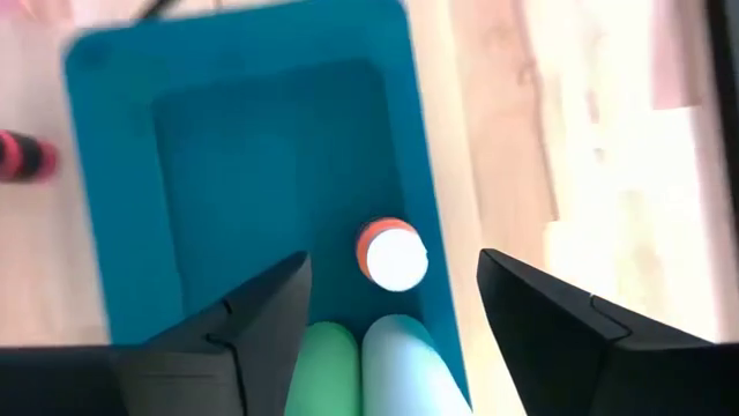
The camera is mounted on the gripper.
Question: gripper-frame offset to the green bottle at column 329, row 369? No need to be exact.
Answer: Left 1 inch, down 3 inches, forward 2 inches

Question: Along the gripper's axis, how far is the red-orange bottle at column 393, row 257 ahead of the jaws? No need to be exact.
Answer: Roughly 2 inches

Question: Gripper-frame vertical error to the pale blue bottle at column 403, row 369? No need to be exact.
Answer: Down 3 inches

Question: Sighting down the gripper, is the red-orange bottle at column 393, row 257 within 1.5 inches of that line?
Answer: Yes

